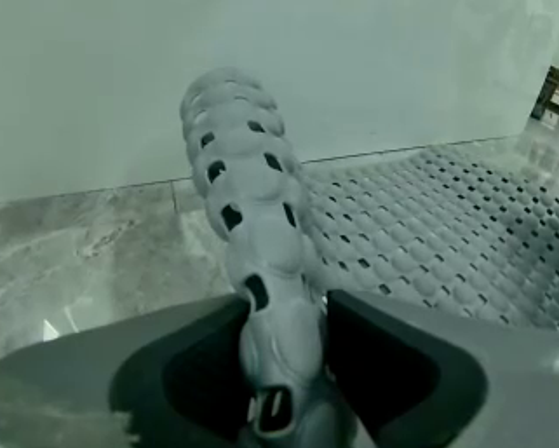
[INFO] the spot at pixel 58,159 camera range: 19.5 cm
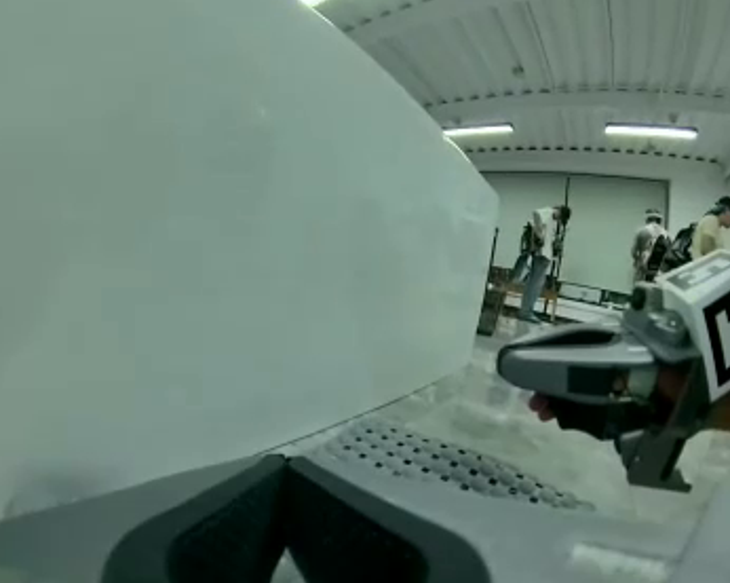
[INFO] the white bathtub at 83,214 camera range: 16.2 cm
